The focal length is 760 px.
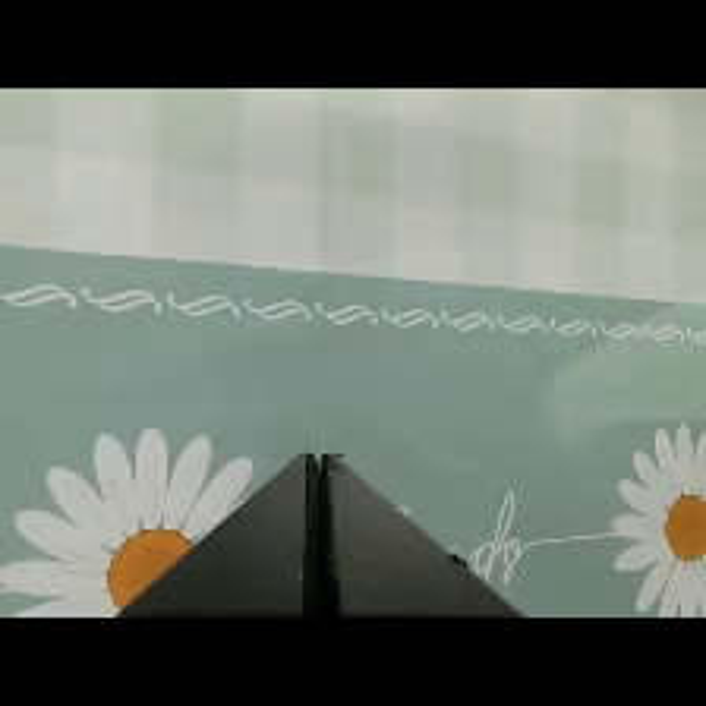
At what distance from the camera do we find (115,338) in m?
0.310

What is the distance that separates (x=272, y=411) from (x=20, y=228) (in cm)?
12.8

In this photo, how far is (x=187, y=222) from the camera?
0.326 metres

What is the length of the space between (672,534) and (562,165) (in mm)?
218

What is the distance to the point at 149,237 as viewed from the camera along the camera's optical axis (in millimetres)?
319

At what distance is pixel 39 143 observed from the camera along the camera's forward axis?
0.302 metres

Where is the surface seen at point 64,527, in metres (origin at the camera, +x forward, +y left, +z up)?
(0.296, 0.103, -0.064)

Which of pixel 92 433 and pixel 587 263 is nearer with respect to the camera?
pixel 92 433

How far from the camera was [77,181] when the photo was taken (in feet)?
1.010

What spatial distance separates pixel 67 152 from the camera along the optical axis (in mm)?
307

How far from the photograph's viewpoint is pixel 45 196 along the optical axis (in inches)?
11.90

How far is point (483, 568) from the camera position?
0.376m

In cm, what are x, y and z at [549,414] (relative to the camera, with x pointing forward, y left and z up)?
(40.1, -11.7, -2.6)

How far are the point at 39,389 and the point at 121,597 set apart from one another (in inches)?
3.50

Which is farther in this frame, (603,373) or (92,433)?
(603,373)

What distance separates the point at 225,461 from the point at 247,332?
0.188ft

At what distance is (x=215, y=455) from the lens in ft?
1.061

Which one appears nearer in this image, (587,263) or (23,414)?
(23,414)

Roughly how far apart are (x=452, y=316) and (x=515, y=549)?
0.123m

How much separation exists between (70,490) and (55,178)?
125mm

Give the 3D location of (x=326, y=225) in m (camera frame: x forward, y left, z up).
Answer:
(0.354, 0.001, 0.065)
